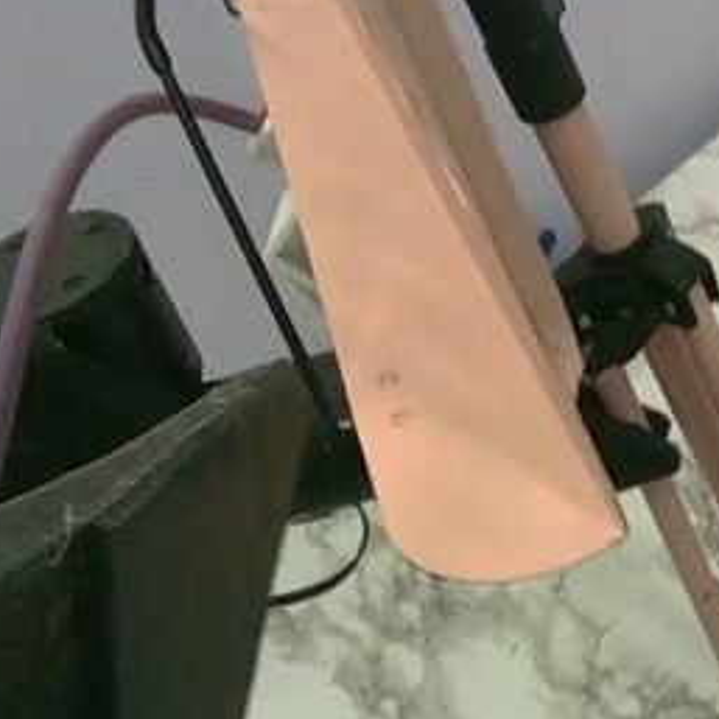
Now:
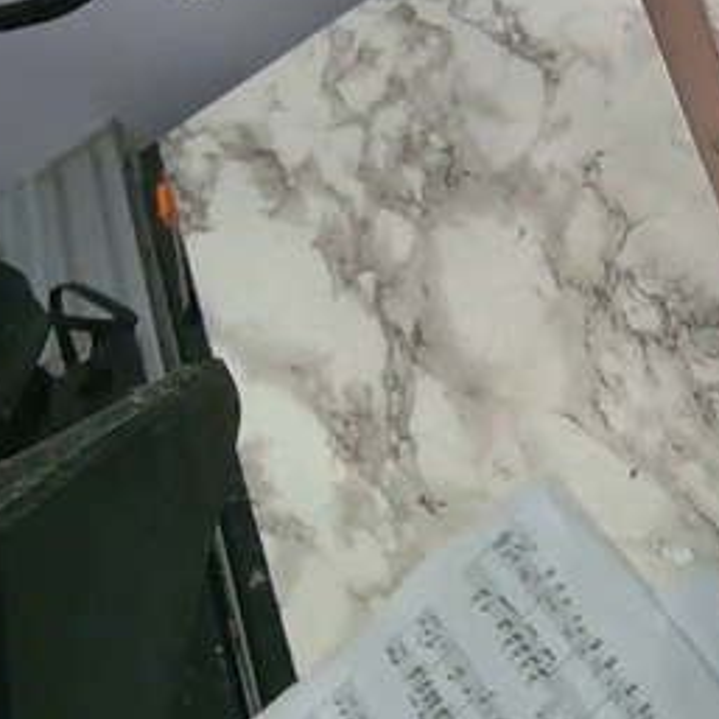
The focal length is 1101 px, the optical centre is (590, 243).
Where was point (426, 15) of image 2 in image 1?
hidden
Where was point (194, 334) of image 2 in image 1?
out of view
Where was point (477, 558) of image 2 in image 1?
out of view
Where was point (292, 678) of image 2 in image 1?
out of view
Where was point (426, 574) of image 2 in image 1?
out of view
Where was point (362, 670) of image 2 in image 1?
out of view
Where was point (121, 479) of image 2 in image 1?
on the gripper
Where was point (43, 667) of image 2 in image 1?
on the gripper
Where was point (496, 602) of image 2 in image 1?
out of view
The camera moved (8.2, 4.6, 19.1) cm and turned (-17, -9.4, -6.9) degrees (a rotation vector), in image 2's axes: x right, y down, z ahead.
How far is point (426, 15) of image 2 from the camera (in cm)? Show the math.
Match in image 1: hidden, so can't triangulate
Depth by eye ≈ 66.8 cm
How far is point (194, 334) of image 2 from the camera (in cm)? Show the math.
Match in image 1: out of view, so can't triangulate
Depth by eye ≈ 58.0 cm
